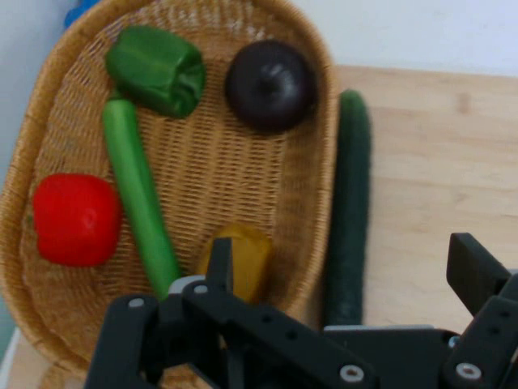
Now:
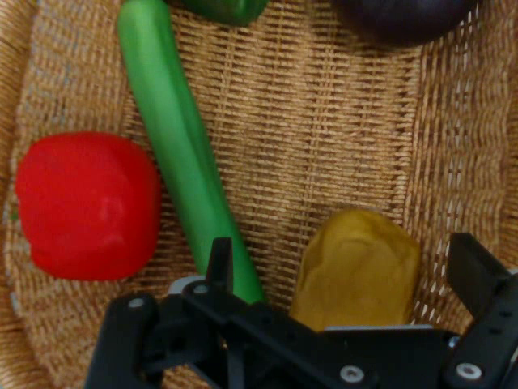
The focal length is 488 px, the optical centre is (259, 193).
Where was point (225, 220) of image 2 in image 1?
[161, 232]
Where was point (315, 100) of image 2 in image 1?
[223, 163]
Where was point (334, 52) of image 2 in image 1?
[236, 135]
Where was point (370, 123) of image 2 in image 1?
[255, 177]
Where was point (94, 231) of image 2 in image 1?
[79, 228]
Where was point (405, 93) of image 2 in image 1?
[276, 161]
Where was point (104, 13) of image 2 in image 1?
[94, 108]
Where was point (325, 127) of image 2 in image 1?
[228, 179]
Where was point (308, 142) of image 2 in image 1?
[217, 188]
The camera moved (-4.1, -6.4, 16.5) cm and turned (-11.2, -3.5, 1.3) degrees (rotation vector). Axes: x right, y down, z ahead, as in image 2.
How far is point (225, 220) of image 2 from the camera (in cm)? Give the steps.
In image 1: (161, 232)
Lens distortion: small
Without the rotation = (161, 232) rotated by (11.2, 3.5, -1.3) degrees = (191, 138)
Parallax in y = 138 - 220 = -82 px
Pixels from centre = 138 - 193 = -55 px
Depth = (focal length * move down - pixels from centre * move ahead) / parallax = (488 * (-6.4) - (-55) * 16.5) / (-82) = (-3123.2 - (-907.5)) / (-82) = -2215.7 / (-82) = 27.0 cm
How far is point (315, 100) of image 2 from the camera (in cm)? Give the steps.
In image 1: (223, 163)
Lens distortion: small
Without the rotation = (223, 163) rotated by (11.2, 3.5, -1.3) degrees = (251, 66)
Parallax in x = 251 - 315 = -64 px
Pixels from centre = 251 - 259 = -8 px
Depth = (focal length * move right - pixels from centre * move ahead) / parallax = (488 * (-4.1) - (-8) * 16.5) / (-64) = (-2000.8 - (-132)) / (-64) = -1868.8 / (-64) = 29.2 cm
